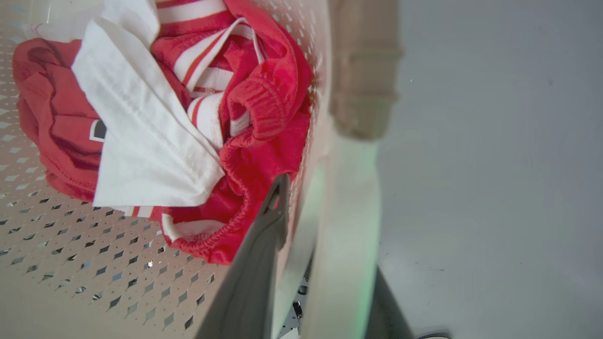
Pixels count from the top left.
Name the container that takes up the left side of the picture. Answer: It is a light-coloured laundry basket with small holes in its sides.
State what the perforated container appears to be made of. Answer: Light-coloured plastic
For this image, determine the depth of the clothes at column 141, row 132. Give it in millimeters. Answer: 135 mm
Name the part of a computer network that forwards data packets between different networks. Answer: A router
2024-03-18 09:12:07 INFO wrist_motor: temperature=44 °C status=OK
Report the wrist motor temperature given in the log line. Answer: The wrist motor temperature is 44 °C.
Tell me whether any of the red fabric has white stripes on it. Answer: Yes, some of the red fabric has white stripes.
